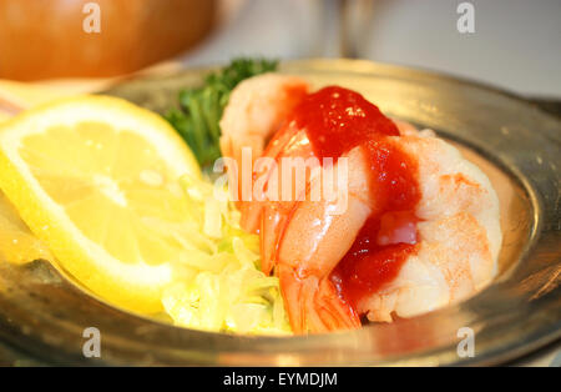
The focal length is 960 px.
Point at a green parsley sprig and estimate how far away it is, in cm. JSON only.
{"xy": [212, 106], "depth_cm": 30.9}
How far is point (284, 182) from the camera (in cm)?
24.4
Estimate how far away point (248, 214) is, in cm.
25.4
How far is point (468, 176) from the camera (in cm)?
23.2
